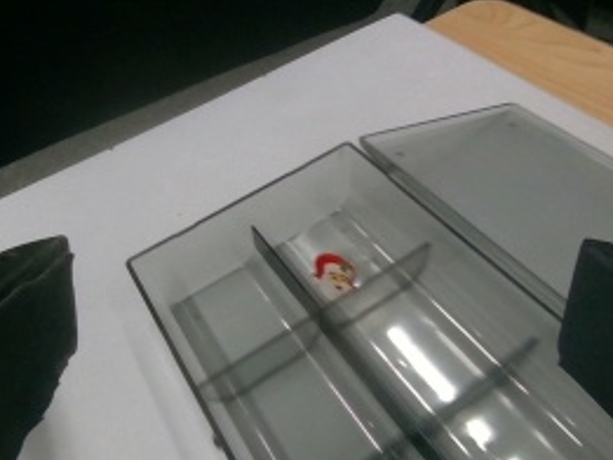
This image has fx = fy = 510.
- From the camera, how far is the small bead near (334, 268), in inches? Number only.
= 9.6
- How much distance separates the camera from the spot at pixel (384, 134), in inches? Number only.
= 10.5
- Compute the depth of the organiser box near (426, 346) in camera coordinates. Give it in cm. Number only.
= 22.8
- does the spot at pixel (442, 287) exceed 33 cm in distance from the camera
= No.
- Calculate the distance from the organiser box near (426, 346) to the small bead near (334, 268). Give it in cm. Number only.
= 5.3
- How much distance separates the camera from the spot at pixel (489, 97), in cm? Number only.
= 34.0
